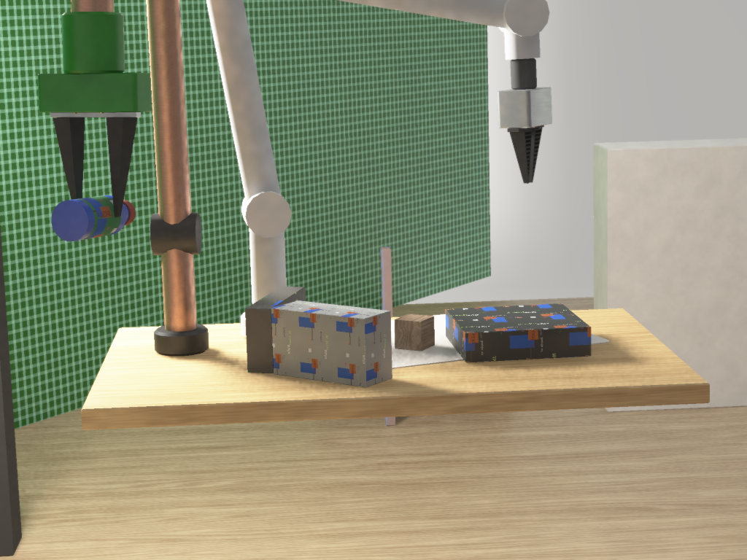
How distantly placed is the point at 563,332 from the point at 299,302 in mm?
381

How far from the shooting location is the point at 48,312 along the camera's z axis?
520.7 centimetres

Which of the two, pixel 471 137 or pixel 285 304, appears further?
pixel 471 137

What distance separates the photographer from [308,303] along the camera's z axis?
7.343 feet

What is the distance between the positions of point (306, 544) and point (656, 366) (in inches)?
75.38

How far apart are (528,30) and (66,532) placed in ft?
7.280

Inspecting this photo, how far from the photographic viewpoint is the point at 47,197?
5165 millimetres

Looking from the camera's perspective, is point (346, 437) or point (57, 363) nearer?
point (346, 437)

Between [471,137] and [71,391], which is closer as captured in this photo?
[71,391]

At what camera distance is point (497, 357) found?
2.266m

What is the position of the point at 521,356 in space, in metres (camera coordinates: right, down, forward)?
(0.213, 0.110, 2.270)

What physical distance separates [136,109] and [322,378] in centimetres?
56.2

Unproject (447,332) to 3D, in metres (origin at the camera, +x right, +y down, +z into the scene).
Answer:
(0.113, 0.080, 2.419)

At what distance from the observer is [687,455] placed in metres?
4.633

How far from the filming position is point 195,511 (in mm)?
4244

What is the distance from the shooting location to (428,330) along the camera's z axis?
2.360 meters

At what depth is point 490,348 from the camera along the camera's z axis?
226.2 centimetres

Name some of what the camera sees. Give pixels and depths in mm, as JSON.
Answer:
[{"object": "box", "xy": [332, 343], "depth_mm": 2162}]
